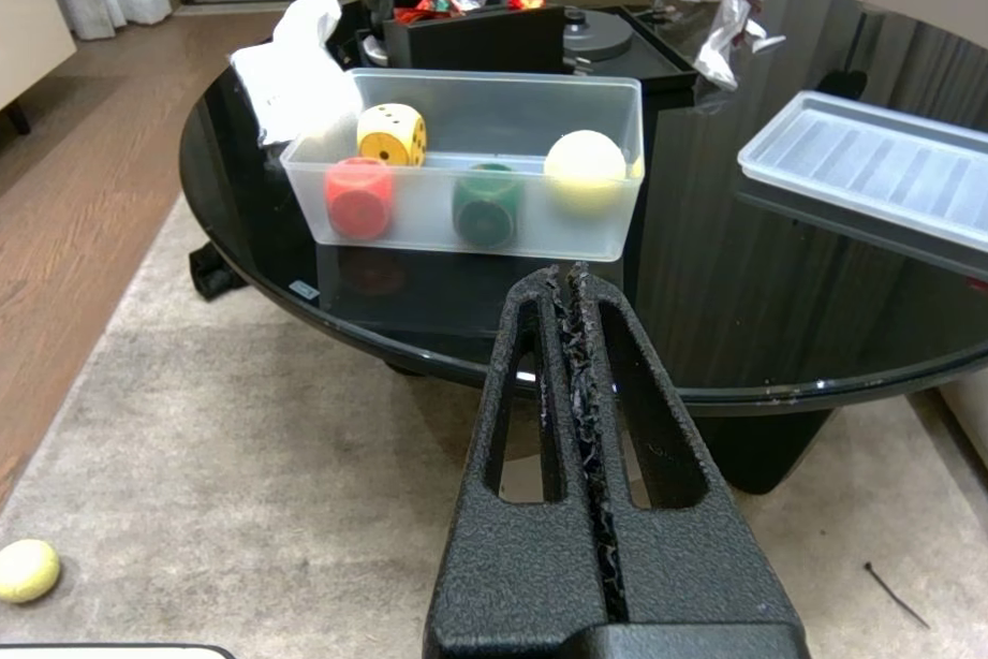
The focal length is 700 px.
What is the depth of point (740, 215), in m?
0.58
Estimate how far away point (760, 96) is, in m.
0.74
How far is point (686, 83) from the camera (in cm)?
75.5
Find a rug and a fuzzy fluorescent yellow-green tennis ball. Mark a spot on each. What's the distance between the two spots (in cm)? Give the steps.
Rug: pixel (234, 489), depth ≈ 87.9 cm
Fuzzy fluorescent yellow-green tennis ball: pixel (25, 567), depth ≈ 74.6 cm
Gap in the image plane ≈ 18.5 cm
Depth gap = 87.9 − 74.6 = 13.3 cm
Distance = √(gap in the image plane² + depth gap²) = √(18.5² + 13.3²) = 22.8 cm
